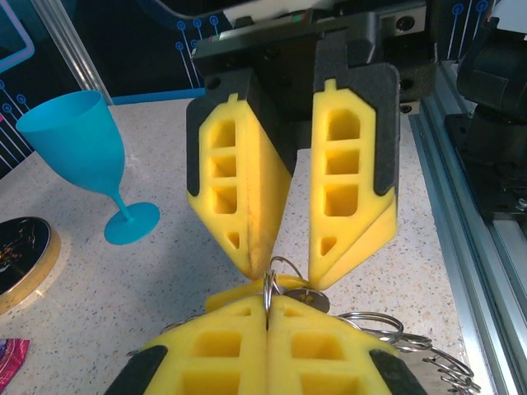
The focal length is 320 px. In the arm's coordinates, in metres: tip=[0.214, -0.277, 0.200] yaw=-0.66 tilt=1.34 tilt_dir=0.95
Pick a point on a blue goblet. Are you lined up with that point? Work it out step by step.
Blue goblet: pixel (78, 156)
Spot straight below the gripper: below the image
Gap right in the image ~ -0.197 m
Gap up in the image ~ 0.209 m
Image right, in the arm's axes = (cos(yaw), sin(yaw)) = (cos(-0.66), sin(-0.66)) = (0.790, -0.613)
Image up, in the arm's axes = (-sin(yaw), cos(yaw)) = (0.613, 0.790)
Move = gap right * image right + gap up * image up = -0.197 * (0.790, -0.613) + 0.209 * (0.613, 0.790) = (-0.028, 0.286) m
Goal = tip + move = (0.214, -0.277) + (-0.028, 0.286) = (0.186, 0.009) m
Length of the move = sqrt((-0.028)**2 + 0.286**2) = 0.287 m
Lined up (within 0.02 m)? 0.287 >= 0.02, so no
